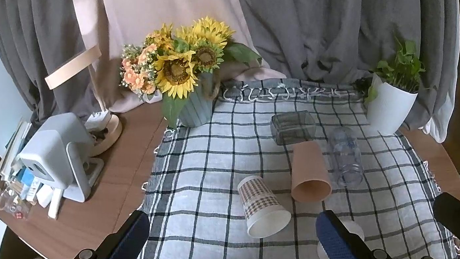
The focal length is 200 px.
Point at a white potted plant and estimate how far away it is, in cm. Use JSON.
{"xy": [393, 94], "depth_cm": 37.0}
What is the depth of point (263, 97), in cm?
61.1
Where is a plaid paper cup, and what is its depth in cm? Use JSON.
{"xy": [261, 207], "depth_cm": 29.8}
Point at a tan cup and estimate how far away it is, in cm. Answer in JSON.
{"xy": [310, 172], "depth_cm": 33.0}
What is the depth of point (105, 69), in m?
0.59
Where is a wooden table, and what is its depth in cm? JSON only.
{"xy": [102, 194], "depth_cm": 42.3}
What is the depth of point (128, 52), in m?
0.34
